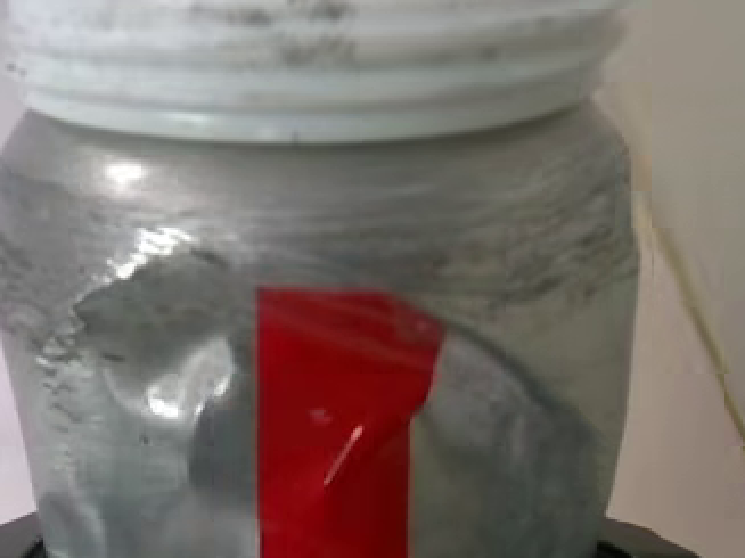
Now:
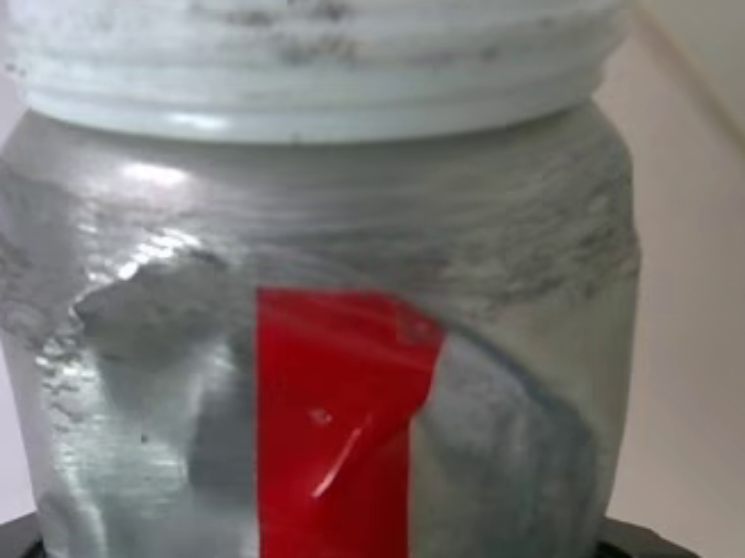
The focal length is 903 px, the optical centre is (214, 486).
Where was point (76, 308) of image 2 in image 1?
moved
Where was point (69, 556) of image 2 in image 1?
on the gripper
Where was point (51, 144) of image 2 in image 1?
on the gripper
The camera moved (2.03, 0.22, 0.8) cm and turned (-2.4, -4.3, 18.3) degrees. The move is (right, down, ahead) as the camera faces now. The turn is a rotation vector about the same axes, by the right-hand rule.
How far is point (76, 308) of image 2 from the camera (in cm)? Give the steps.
In image 1: it moved, so can't triangulate
Depth ~ 6.2 cm
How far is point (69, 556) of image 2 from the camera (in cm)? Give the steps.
In image 1: it moves with the camera, so can't triangulate
Depth ~ 7.5 cm
